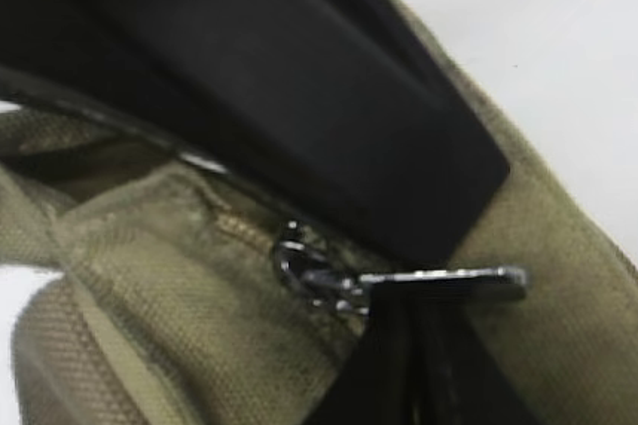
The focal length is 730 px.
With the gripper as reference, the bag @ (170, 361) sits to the left.
